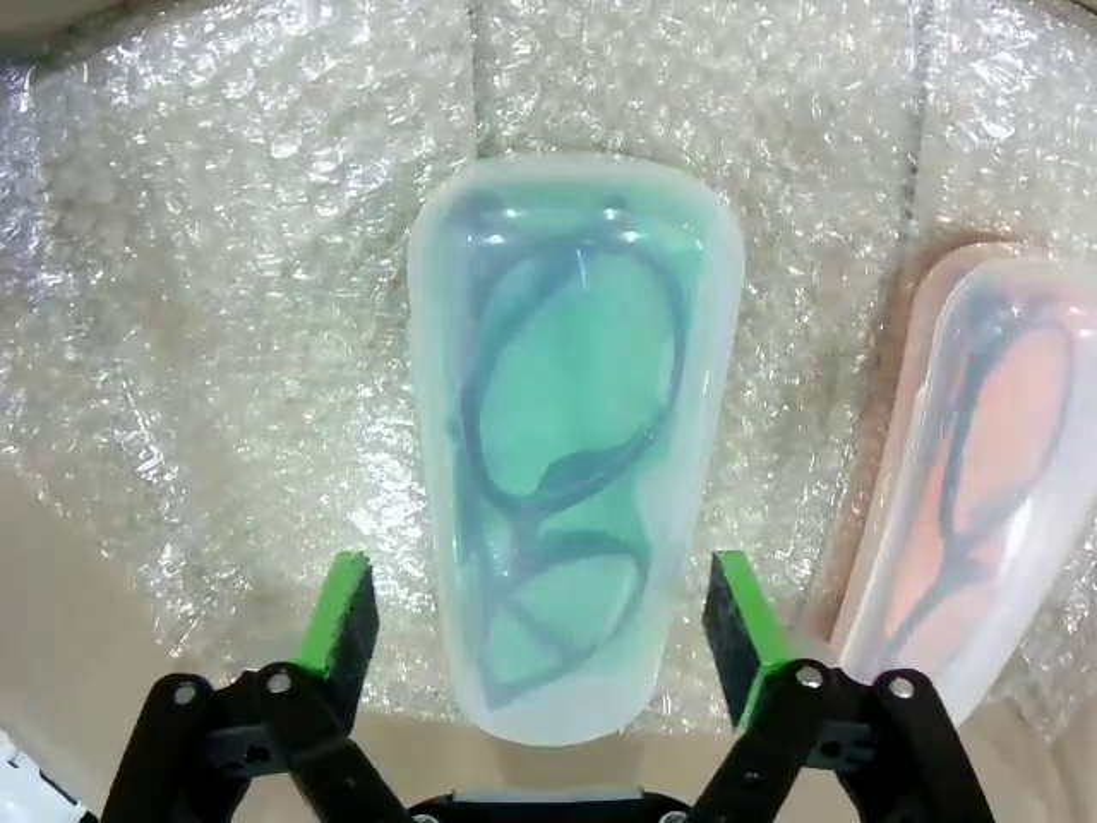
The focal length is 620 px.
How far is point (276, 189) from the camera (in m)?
0.123
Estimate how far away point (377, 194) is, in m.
0.124
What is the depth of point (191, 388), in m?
0.153
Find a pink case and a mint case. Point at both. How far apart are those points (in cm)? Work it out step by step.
Pink case: pixel (969, 465), depth ~ 12.3 cm
Mint case: pixel (575, 446), depth ~ 14.0 cm
Difference across the image ~ 9.4 cm
Depth difference = 14.0 - 12.3 = 1.7 cm
Straight-line distance = sqrt(difference across the image**2 + depth difference**2) = sqrt(9.4**2 + 1.7**2) = 9.6 cm
